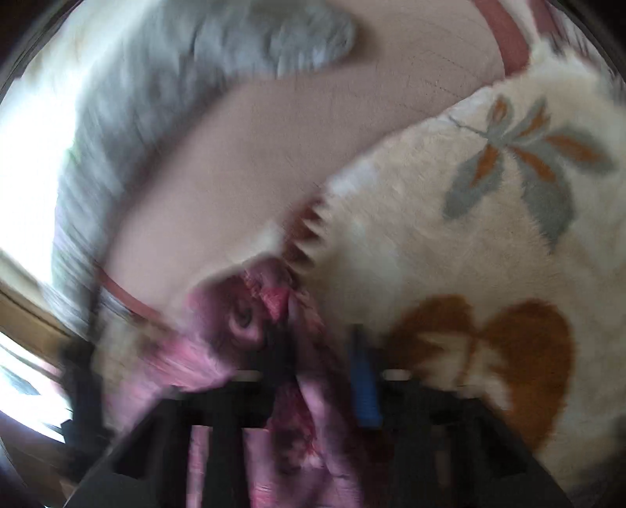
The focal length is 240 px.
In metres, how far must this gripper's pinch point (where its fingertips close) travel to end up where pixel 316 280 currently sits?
0.047

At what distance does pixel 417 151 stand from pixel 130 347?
1.778 ft

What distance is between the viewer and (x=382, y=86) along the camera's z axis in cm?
16.9

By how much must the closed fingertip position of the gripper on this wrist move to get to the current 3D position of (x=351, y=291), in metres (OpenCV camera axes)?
(0.021, -0.021, 0.017)

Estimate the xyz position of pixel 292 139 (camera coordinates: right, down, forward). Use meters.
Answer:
(-0.021, -0.118, 0.201)

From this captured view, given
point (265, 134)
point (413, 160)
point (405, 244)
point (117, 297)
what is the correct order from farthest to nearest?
point (117, 297), point (265, 134), point (413, 160), point (405, 244)

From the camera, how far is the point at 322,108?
18.2 cm

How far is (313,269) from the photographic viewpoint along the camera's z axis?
0.174 metres

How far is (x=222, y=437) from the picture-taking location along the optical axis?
5.2 cm

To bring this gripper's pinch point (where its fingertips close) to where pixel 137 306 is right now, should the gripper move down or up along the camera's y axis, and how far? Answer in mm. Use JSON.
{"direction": "down", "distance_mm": 37}

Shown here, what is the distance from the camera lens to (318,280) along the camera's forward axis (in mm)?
166

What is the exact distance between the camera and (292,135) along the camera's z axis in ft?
0.650

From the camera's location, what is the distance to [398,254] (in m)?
0.138

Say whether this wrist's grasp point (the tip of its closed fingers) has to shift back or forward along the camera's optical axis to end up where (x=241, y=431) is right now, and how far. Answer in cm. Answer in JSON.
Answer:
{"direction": "back", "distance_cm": 7.4}

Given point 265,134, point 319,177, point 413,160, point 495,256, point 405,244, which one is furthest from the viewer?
point 319,177

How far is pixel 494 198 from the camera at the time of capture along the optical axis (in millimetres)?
111

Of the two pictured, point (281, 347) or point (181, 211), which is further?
point (181, 211)

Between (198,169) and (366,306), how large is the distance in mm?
204

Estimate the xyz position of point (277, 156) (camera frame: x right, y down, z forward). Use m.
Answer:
(-0.037, -0.105, 0.211)

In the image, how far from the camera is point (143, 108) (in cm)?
12.2

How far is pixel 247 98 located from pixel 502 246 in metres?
0.221

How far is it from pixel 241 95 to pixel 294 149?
0.074 metres

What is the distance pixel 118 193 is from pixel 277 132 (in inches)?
6.53

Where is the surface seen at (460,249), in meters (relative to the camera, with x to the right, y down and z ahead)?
(0.079, -0.009, 0.115)

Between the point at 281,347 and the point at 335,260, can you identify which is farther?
the point at 335,260

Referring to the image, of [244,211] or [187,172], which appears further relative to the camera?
[244,211]

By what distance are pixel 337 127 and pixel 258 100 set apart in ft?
0.251
